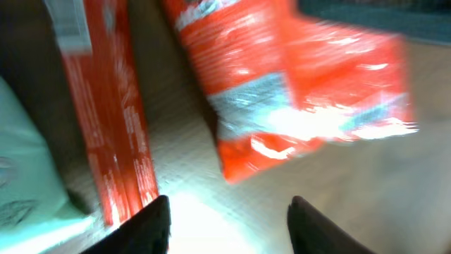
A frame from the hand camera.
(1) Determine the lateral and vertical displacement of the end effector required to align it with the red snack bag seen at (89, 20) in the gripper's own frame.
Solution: 53 millimeters left, 70 millimeters up
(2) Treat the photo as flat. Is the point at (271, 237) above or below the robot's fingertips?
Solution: below
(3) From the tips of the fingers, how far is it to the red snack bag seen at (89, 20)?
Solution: 93 millimeters
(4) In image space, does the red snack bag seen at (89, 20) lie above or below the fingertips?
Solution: above
